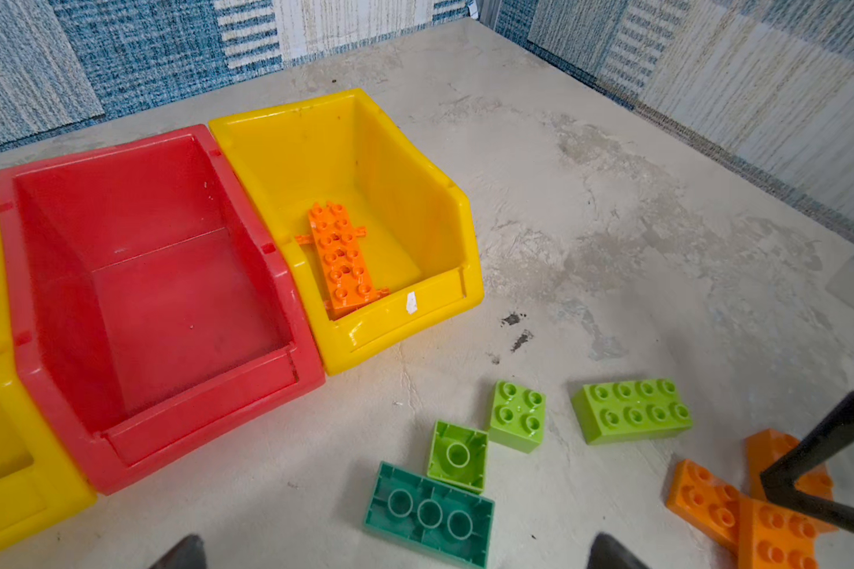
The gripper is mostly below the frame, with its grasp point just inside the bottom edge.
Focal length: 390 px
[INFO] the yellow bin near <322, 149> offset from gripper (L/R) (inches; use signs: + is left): +2.2
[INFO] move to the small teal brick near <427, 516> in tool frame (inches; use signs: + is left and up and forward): (-0.7, -3.5, +3.2)
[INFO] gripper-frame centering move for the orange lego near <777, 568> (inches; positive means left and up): (-8.1, -4.4)
